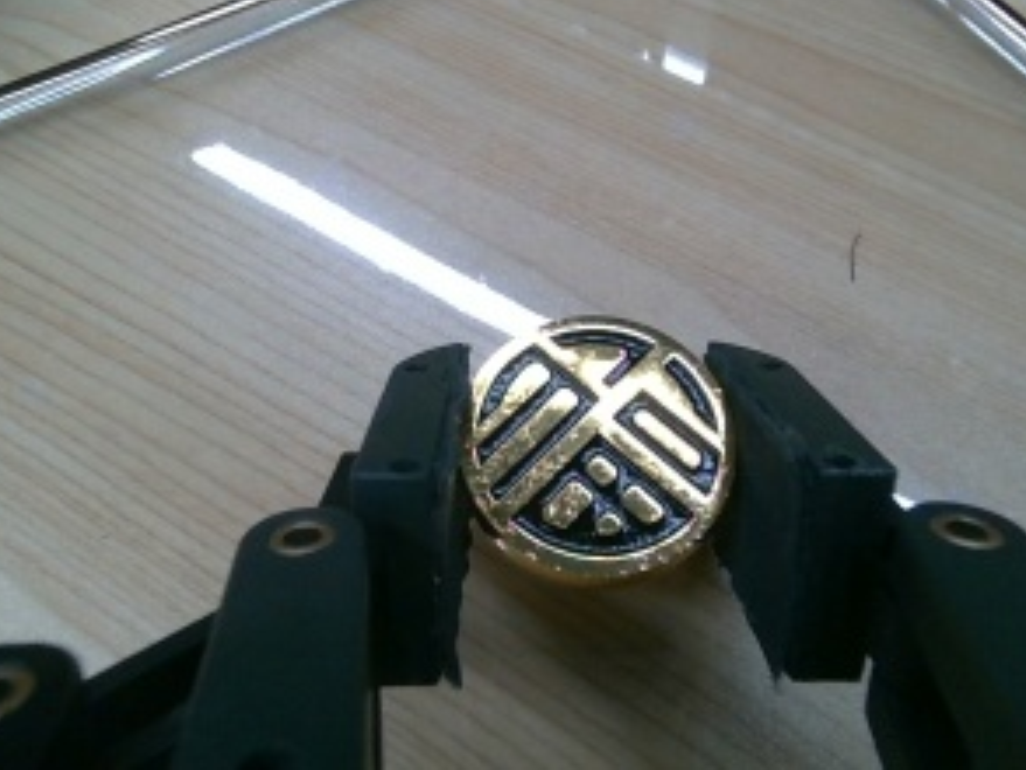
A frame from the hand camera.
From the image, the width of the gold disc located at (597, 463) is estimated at 2.6 centimeters.
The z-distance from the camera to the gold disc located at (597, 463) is 7.5 centimeters.
